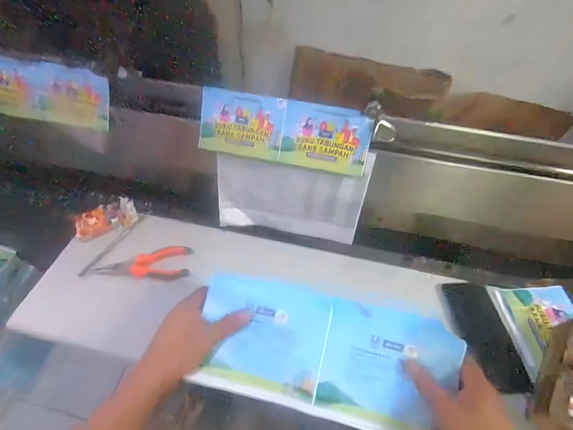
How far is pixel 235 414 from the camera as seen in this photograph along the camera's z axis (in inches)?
18.48

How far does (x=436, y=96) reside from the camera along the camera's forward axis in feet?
3.043

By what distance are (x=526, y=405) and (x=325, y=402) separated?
0.955 ft

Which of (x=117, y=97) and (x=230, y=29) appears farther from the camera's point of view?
(x=230, y=29)

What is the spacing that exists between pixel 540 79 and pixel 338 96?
729mm

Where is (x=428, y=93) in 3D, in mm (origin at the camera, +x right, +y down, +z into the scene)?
(453, -387, 936)

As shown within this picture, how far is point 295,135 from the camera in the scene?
1.734 ft

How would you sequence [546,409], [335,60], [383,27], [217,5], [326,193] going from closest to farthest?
1. [546,409]
2. [326,193]
3. [217,5]
4. [335,60]
5. [383,27]

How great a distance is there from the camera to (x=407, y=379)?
1.089ft

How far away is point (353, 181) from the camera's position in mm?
546

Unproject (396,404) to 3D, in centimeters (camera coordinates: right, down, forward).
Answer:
(12.2, 21.0, 32.6)

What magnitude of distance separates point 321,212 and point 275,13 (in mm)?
676

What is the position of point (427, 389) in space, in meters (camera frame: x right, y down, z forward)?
(0.156, 0.193, 0.327)

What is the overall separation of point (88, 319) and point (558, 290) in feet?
2.562

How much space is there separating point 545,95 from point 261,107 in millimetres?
1112

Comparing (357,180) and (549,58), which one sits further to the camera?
(549,58)

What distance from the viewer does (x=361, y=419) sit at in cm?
33.0

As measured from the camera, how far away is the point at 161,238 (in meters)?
0.552

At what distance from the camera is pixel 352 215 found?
1.936ft

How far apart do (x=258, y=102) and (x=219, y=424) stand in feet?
1.757

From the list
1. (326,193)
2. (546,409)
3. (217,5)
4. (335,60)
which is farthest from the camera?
(335,60)

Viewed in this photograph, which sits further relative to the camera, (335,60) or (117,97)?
(335,60)

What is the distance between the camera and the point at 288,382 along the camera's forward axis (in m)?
0.342
